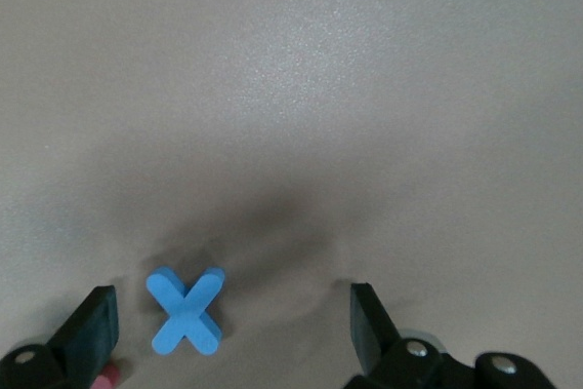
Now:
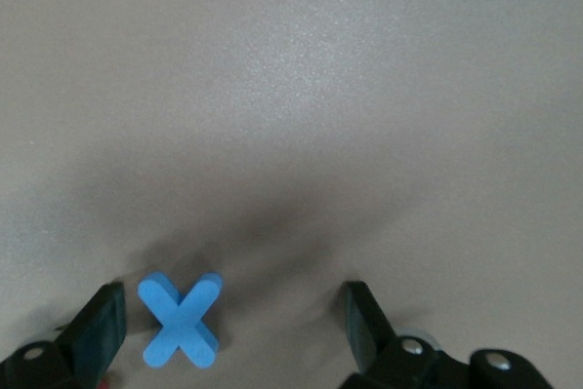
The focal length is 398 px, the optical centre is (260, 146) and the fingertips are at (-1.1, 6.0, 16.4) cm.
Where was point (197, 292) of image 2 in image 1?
[201, 285]
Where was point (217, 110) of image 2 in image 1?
[219, 115]
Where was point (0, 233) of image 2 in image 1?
[18, 231]
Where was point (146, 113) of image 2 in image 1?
[152, 118]
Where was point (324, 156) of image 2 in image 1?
[319, 158]
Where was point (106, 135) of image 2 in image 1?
[115, 140]
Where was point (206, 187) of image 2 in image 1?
[209, 187]
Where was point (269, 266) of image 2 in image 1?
[269, 260]
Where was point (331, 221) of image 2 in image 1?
[326, 218]
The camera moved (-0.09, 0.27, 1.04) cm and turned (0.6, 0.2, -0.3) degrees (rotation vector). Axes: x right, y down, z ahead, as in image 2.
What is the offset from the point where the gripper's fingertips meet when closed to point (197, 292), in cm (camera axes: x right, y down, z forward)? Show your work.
Same point in image 1: (201, 285)
Lens distortion: small
Without the rotation = (201, 285) rotated by (-0.6, -0.2, 0.3) degrees = (199, 289)
Disparity in y = 289 - 292 = -3 px, too small to triangulate
Depth: about 13.8 cm
Right of the camera = (x - centre x) * depth / focal length = (197 - 260) * 13.8 / 398 = -2.2 cm
Down from the camera = (y - centre y) * depth / focal length = (292 - 146) * 13.8 / 398 = 5.1 cm
Offset = (right, down, depth) - fingertips = (-2.2, 5.1, 13.8) - (-1.1, 6.0, 16.4) = (-1.1, -0.9, -2.6) cm
Between the fingers? maybe
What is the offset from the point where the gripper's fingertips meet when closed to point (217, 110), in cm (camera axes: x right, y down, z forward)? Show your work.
Same point in image 1: (219, 115)
Lens distortion: small
Without the rotation = (219, 115) rotated by (-0.6, -0.2, 0.3) degrees = (218, 119)
Disparity in y = 119 - 110 = 9 px, too small to triangulate
Depth: about 14.5 cm
Right of the camera = (x - centre x) * depth / focal length = (217 - 260) * 14.5 / 398 = -1.6 cm
Down from the camera = (y - centre y) * depth / focal length = (110 - 146) * 14.5 / 398 = -1.3 cm
Offset = (right, down, depth) - fingertips = (-1.6, -1.3, 14.5) - (-1.1, 6.0, 16.4) = (-0.5, -7.3, -1.9) cm
Between the fingers? no
